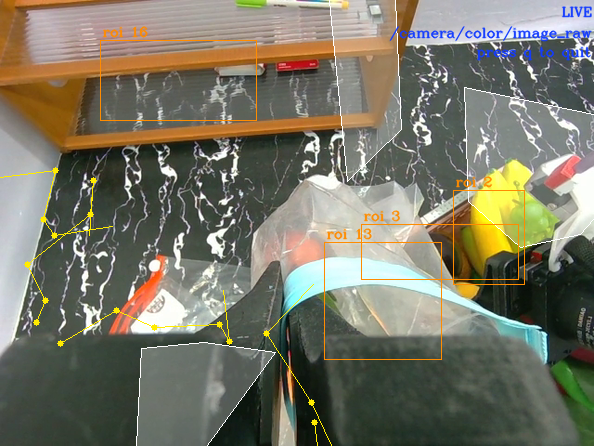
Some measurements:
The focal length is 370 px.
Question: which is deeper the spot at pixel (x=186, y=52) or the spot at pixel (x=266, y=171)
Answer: spot at pixel (x=266, y=171)

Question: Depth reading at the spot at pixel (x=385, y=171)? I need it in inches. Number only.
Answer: 20.8

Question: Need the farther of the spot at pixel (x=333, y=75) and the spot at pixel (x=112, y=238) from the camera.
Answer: spot at pixel (x=333, y=75)

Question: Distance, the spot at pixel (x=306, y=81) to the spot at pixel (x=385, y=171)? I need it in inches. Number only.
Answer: 8.1

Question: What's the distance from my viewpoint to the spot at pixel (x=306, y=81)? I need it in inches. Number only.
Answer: 23.5

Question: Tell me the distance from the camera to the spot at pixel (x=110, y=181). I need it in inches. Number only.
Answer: 21.4

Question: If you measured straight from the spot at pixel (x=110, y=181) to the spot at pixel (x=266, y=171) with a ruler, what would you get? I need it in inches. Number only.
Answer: 9.3

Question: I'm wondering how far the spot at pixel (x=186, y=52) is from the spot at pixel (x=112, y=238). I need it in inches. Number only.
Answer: 10.6

